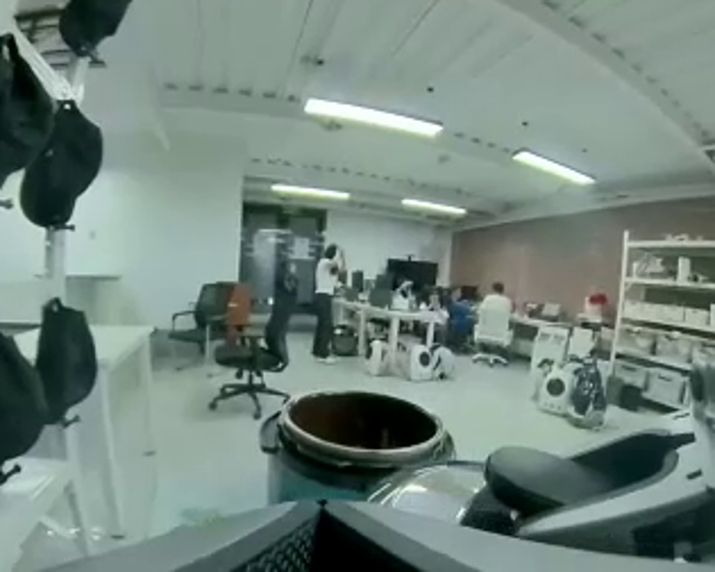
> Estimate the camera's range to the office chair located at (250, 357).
2.51 m
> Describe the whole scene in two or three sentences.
This is a wide-angle view of a bright indoor workspace with long ceiling lights and a pale floor. A round open container stands in the foreground, with dark caps hanging on the left and shelves of bins on the right. In the background, people are standing or sitting near desks, with chairs around the room.
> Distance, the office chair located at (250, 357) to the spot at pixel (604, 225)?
4.93 m
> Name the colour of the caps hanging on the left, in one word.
Black
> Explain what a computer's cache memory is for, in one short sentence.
It keeps frequently used data close to the processor so it can be accessed quickly.
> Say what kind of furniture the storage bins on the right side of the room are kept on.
On a shelving unit.
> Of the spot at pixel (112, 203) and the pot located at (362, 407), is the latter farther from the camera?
Nope
